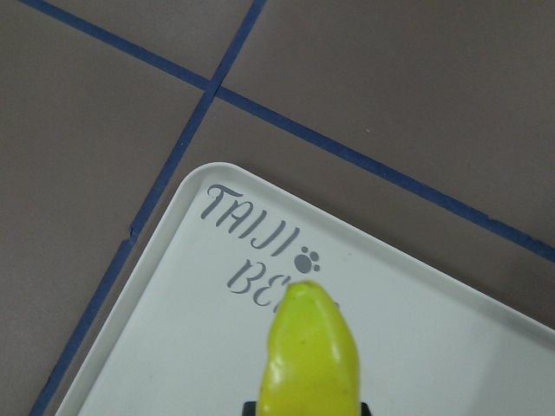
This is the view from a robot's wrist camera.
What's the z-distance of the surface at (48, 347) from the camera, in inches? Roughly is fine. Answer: Roughly 12 inches.
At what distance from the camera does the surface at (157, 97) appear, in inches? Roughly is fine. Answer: Roughly 13 inches.
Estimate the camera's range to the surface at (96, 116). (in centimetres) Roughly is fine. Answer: Roughly 34 centimetres.
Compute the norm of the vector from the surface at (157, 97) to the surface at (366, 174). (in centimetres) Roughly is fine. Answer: Roughly 18 centimetres.
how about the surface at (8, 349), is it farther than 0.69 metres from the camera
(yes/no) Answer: No.
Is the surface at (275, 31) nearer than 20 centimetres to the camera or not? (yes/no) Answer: No.
